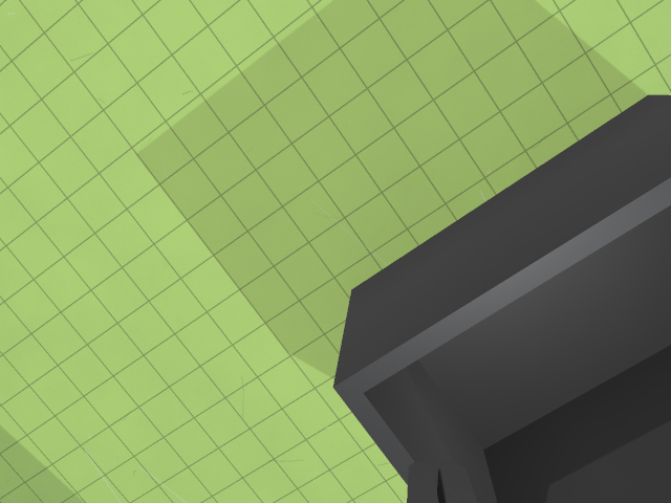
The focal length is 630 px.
How far sideways must you move the gripper to be aligned with the bin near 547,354 (cm)? right 6.4
fingers to point 126,140 how far
I need it in cm. Digits only. 19.6
Point 29,195: how far in front of the fingers, along the direction the hand points (cm)? Digits only. 16.8
After going 20 cm forward, am I still short of the bin? Yes or no? No
State whether point 249,447 appears left or right of the gripper. left
Is the gripper more to the left than point 29,195 is? Yes or no? No
